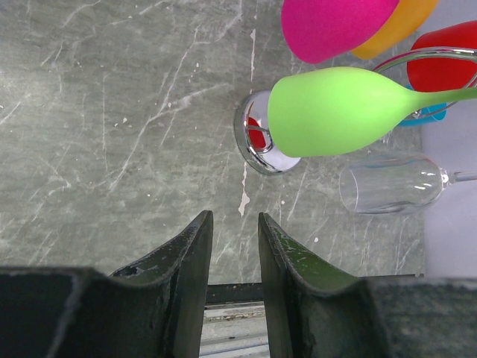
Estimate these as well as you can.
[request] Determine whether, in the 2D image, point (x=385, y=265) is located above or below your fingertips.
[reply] below
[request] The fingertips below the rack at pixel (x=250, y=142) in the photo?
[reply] yes
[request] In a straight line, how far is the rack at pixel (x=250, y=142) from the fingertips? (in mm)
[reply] 318 mm
